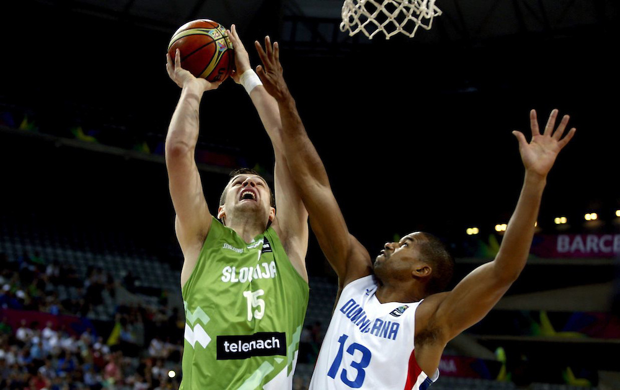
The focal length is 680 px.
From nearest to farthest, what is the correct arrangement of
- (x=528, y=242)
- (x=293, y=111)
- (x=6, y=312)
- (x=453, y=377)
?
(x=528, y=242), (x=293, y=111), (x=6, y=312), (x=453, y=377)

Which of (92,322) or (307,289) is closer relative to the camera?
(307,289)

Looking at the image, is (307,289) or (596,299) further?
(596,299)

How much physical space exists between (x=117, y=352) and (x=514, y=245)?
10.9 metres

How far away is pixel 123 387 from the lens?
37.9ft

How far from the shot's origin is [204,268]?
3254 millimetres

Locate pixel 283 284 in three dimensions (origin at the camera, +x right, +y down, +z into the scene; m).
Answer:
(-0.13, 0.43, 3.24)

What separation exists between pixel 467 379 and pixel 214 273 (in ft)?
44.9

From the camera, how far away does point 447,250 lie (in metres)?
3.55

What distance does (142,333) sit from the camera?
13.8 metres

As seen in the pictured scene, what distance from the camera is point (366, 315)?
324 cm

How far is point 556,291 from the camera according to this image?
57.1 feet

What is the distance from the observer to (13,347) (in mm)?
11203

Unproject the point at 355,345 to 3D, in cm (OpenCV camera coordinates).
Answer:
(21, 69, 312)

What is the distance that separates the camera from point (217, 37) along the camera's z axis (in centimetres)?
369

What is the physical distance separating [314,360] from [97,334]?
4.77 m

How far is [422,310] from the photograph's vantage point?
3.14 meters

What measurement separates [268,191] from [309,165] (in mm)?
361

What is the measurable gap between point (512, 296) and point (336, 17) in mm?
8470

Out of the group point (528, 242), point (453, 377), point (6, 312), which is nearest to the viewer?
point (528, 242)

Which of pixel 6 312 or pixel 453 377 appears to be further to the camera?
pixel 453 377

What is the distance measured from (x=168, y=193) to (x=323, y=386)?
1666cm

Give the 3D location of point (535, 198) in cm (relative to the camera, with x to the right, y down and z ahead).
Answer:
(92, 1, 278)
